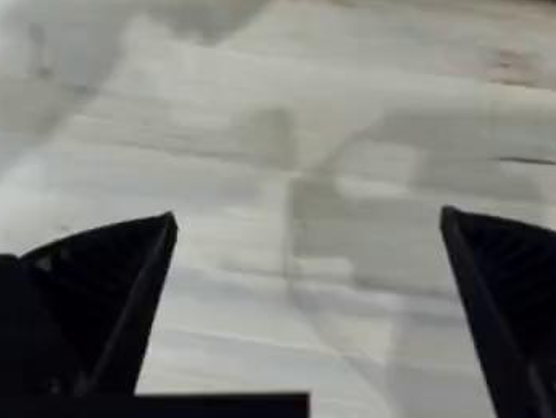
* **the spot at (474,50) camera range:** 18.2 inches
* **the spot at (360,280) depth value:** 19.3 inches
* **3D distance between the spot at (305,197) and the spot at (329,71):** 4.1 inches
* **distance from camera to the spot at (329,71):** 18.7 inches
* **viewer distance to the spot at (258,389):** 19.9 inches
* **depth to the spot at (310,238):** 19.3 inches
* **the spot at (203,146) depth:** 19.3 inches
